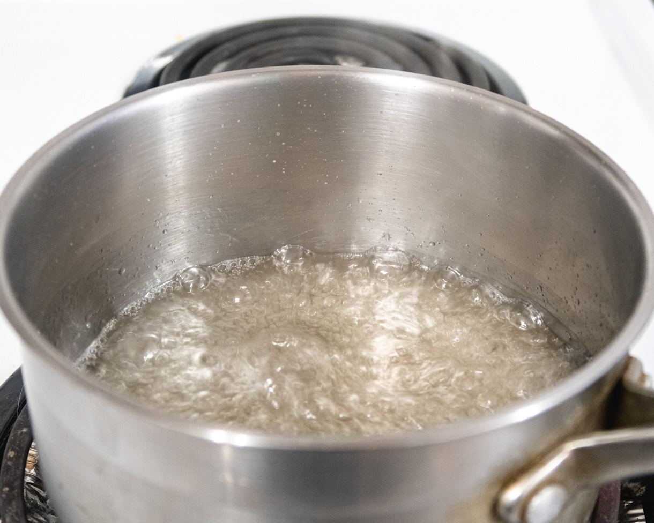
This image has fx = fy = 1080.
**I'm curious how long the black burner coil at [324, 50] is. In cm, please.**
around 19.0 centimeters

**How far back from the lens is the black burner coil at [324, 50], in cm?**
around 56.3 centimeters

